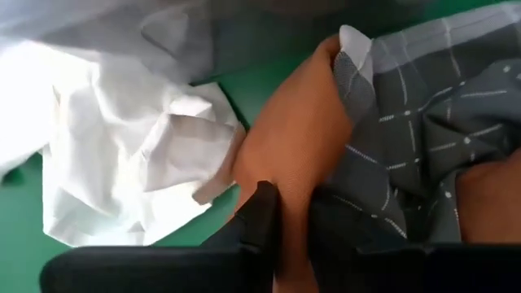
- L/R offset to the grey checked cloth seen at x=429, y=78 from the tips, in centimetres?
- 10.8 centimetres to the right, more or less.
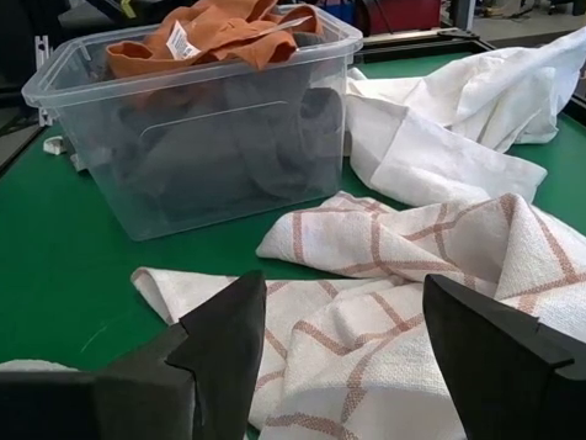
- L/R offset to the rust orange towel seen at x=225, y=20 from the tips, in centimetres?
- 7.4 centimetres to the left, more or less.
